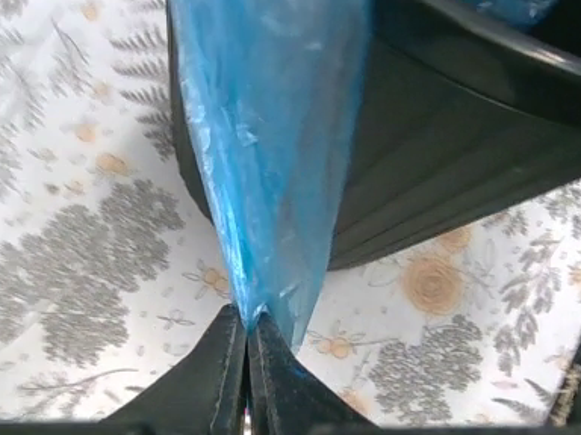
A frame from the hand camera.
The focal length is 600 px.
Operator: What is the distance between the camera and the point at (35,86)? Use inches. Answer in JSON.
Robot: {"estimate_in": 14.6}
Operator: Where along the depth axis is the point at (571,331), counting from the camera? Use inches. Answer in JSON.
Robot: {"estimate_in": 16.2}
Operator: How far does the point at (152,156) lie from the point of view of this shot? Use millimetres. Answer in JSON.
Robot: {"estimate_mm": 375}
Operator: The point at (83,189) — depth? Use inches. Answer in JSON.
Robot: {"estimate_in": 14.1}
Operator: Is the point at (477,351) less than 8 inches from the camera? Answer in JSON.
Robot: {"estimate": false}
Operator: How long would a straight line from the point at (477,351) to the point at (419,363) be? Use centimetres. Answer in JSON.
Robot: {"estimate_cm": 4.2}
